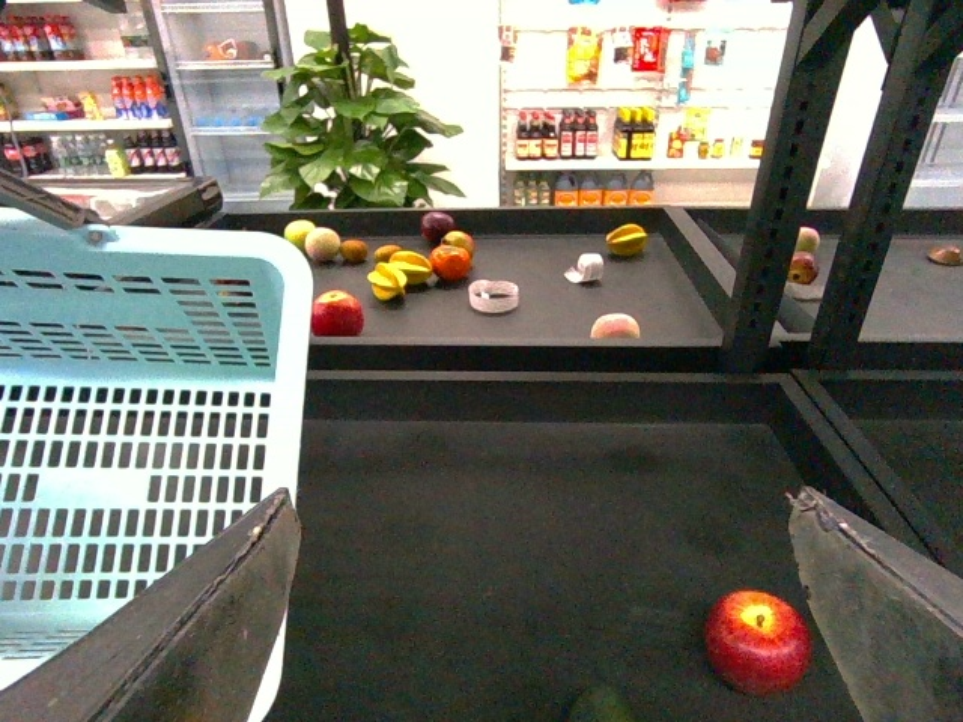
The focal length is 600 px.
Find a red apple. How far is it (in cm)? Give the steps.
Location: (756, 640)
Edges: (758, 590), (758, 695)
Size in pixels = 695 - 590 = 105 px
Real size ~ 8.2 cm
Depth = focal length * real size / size in pixels = 600 * 8.2 / 105 = 46.9 cm
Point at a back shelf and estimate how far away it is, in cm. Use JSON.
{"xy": [542, 322], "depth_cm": 110.5}
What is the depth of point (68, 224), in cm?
31.2
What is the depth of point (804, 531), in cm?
9.6
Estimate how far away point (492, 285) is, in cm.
119.4
